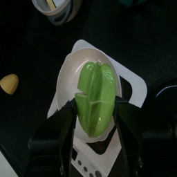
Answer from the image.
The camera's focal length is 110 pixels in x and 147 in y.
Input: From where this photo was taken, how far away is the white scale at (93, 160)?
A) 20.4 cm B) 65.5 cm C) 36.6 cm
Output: A
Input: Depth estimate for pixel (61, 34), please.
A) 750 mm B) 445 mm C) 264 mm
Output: C
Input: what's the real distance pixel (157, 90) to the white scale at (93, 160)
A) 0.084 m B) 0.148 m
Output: B
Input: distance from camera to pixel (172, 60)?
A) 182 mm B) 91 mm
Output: A
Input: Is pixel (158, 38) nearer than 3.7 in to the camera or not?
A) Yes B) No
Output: B
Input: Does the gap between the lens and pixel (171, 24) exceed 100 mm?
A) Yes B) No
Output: A
